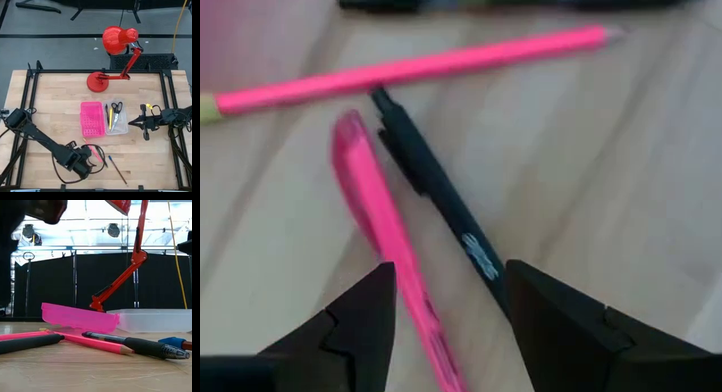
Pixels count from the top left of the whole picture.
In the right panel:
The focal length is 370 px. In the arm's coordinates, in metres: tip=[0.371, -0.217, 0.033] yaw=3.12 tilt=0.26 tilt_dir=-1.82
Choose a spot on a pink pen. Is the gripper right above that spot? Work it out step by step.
Pink pen: at (388, 238)
Going straight down, the gripper lands at: (435, 248)
Gap right in the picture ~ -0.018 m
Gap up in the picture ~ 0.005 m
Picture right, in the arm's axes = (cos(yaw), sin(yaw)) = (cos(3.12), sin(3.12)) = (-1.000, 0.022)
Picture up, in the arm's axes = (-sin(yaw), cos(yaw)) = (-0.022, -1.000)
Move = gap right * picture right + gap up * picture up = -0.018 * (-1.000, 0.022) + 0.005 * (-0.022, -1.000) = (0.018, -0.005) m
Target = tip + move = (0.371, -0.217) + (0.018, -0.005) = (0.389, -0.222) m
Length of the move = sqrt(0.018**2 + (-0.005)**2) = 0.019 m
Lined up (within 0.02 m)? 0.019 < 0.02, so yes
